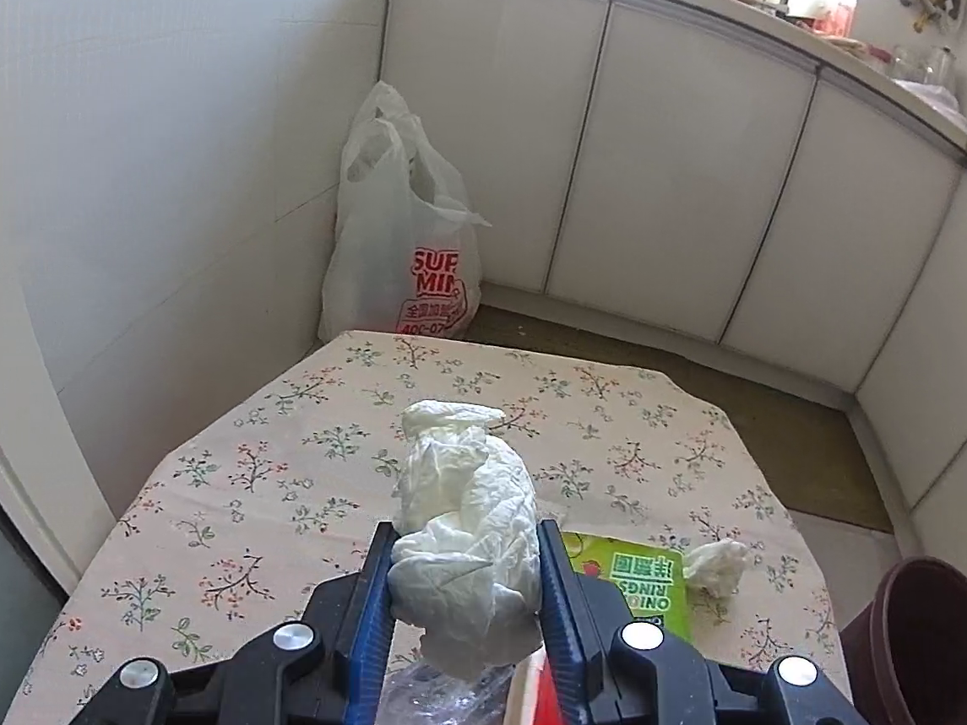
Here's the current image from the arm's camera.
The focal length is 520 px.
- How far back from the lens is the green snack packet at (637, 578)? Round it.
- approximately 0.33 m
- Does the crumpled white paper wad at (463, 528) measure wider than 0.014 m across?
- yes
- Which one is more distant from the lens: the small tissue ball at (715, 565) or the crumpled white paper wad at (463, 528)?
- the small tissue ball
- what is distance of the table at (274, 445) to the camera
Round it.
- approximately 0.43 m
